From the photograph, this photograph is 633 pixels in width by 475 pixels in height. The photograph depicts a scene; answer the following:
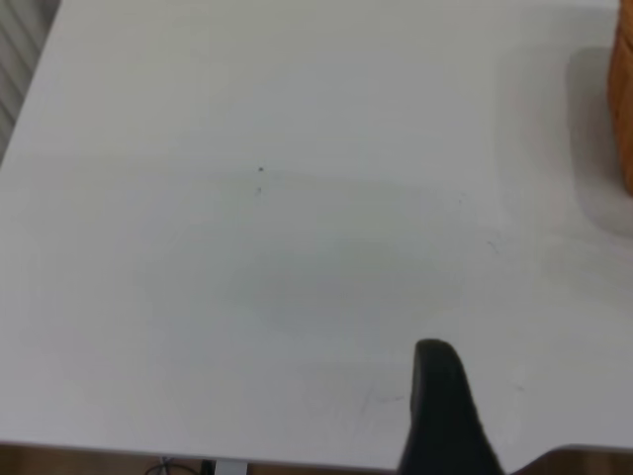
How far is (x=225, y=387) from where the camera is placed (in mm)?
422

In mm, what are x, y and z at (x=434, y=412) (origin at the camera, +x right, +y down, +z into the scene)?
(18, 26, 96)

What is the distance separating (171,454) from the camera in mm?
403

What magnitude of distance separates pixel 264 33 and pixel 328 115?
0.11 metres

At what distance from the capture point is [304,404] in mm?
418

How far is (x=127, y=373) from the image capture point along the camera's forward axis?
0.42 m

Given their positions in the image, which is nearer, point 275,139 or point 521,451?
point 521,451

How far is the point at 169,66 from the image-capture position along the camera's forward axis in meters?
0.55

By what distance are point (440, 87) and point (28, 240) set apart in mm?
369

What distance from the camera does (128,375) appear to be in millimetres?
424

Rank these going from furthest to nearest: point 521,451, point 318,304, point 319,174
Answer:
point 319,174
point 318,304
point 521,451

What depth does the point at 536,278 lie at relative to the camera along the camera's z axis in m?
0.47

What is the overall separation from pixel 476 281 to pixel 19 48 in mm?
597

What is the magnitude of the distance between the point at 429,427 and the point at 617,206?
1.529 ft

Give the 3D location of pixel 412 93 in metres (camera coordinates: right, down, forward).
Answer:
(0.080, -0.136, 0.545)

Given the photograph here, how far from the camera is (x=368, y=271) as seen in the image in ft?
1.52
